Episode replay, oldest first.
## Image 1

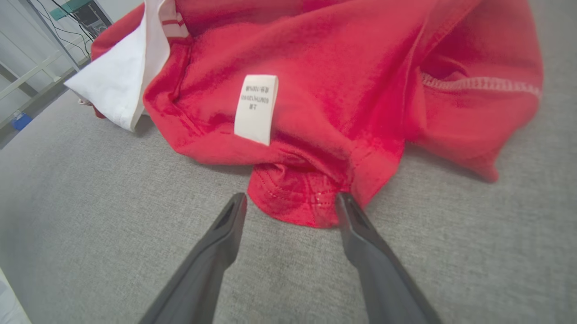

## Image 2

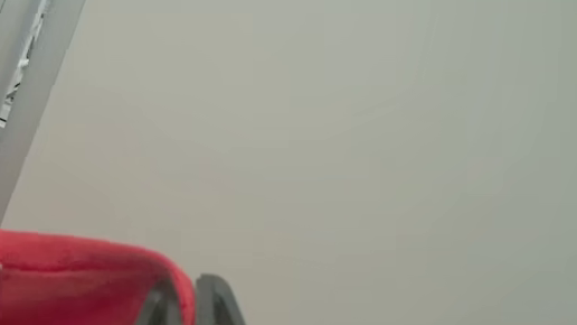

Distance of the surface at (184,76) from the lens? Around 15.8 inches.
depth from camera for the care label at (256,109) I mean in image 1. It's 4.2 inches away.
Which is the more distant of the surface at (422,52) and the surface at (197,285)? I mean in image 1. The surface at (422,52), it's more distant.
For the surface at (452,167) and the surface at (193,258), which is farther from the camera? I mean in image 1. The surface at (452,167) is further away.
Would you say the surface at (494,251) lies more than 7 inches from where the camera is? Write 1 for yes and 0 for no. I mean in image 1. 0
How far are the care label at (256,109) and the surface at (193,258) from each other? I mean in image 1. 2.7 inches
